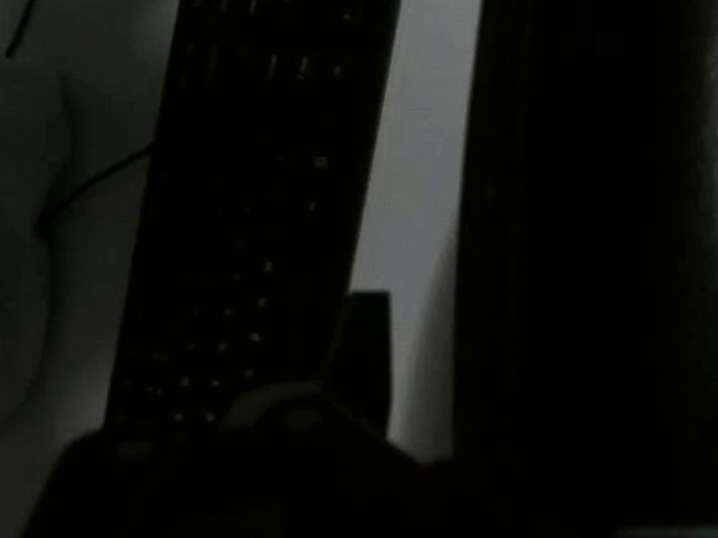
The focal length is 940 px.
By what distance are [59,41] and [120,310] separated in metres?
0.181

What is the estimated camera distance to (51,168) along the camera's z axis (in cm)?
58.9

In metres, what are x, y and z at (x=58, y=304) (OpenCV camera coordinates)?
(-0.185, 0.021, 0.609)

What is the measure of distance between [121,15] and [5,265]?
167 millimetres

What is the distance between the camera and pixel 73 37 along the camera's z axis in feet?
2.005

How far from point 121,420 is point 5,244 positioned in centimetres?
13.0

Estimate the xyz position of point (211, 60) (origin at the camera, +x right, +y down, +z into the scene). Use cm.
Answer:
(-8.1, -11.7, 52.9)

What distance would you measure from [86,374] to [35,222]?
9.7 cm

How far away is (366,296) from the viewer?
15.4cm

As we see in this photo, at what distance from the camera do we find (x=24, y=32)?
63.5cm

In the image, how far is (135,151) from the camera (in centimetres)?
57.9

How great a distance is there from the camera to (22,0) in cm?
63.7

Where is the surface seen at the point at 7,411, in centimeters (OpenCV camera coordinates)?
(-21.5, 8.7, 61.1)

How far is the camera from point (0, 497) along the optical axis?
63.6 cm

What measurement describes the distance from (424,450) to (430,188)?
0.133 meters

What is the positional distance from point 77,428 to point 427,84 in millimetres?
308

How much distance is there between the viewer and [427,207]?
1.561 feet

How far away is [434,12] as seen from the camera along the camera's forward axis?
0.476m
